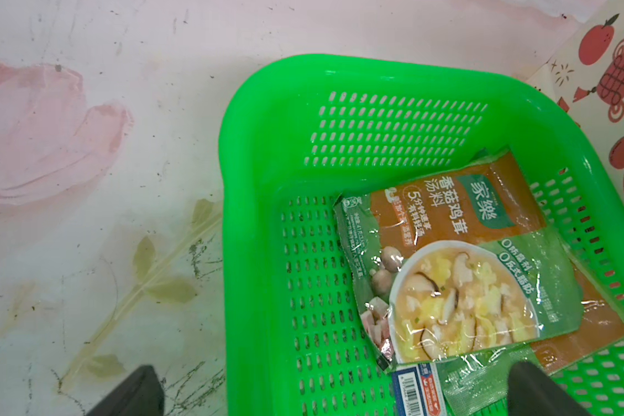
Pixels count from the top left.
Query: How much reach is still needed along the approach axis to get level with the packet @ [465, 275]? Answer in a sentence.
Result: To be level with the packet @ [465, 275], the gripper must still advance 14.0 cm.
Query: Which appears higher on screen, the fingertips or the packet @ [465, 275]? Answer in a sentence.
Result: The packet @ [465, 275] is higher in the shot.
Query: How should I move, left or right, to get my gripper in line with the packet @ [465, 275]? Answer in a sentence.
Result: Horizontally, the packet @ [465, 275] is offset from the gripper to the right.
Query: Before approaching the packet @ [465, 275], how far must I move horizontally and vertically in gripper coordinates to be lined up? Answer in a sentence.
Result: It's 9.2 cm right and 8.9 cm down in the gripper's frame.
